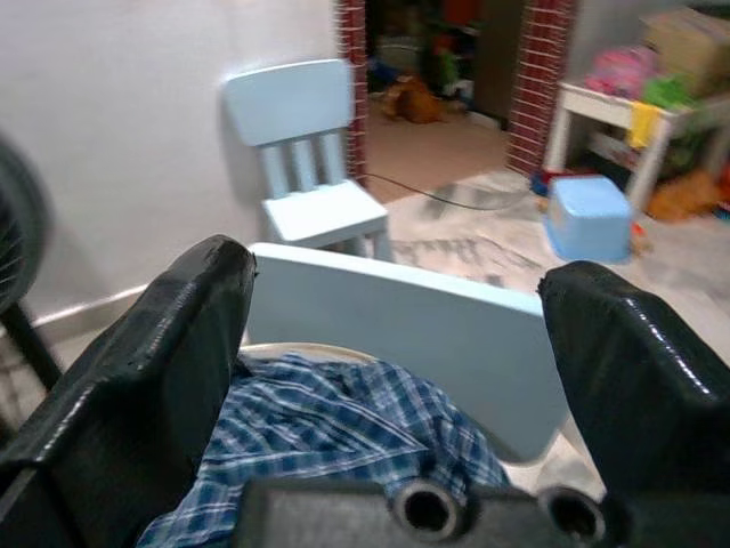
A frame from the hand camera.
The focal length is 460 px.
Is the separation between the surface at [682, 371] and the camera under 50 mm? True or false?
=> False.
From the camera, how far is the surface at [586, 348]?
=> 84 mm.
The surface at [319, 198] and the surface at [23, 346]: which one is nearer to the camera?
=> The surface at [23, 346].
For this photo, is the surface at [345, 224] or the surface at [324, 453] closer to the camera?
=> The surface at [324, 453].
The surface at [438, 434] is how far from the camera?
=> 296 mm.
Calculate the distance from the surface at [319, 198] to the surface at [438, 434].
=> 1011 mm.
